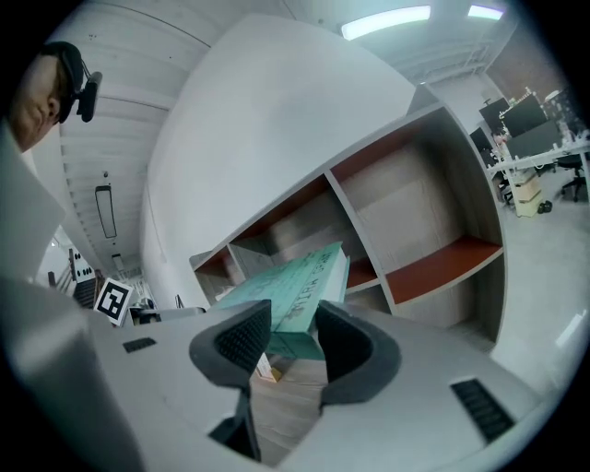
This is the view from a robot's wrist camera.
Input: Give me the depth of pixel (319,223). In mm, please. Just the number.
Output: 375
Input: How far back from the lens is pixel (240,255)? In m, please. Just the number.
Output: 0.37
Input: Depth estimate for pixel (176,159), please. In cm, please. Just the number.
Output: 69
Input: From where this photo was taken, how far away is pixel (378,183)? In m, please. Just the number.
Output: 0.29
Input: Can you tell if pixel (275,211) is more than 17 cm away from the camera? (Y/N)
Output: Y
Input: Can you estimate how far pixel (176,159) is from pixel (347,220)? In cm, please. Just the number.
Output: 108
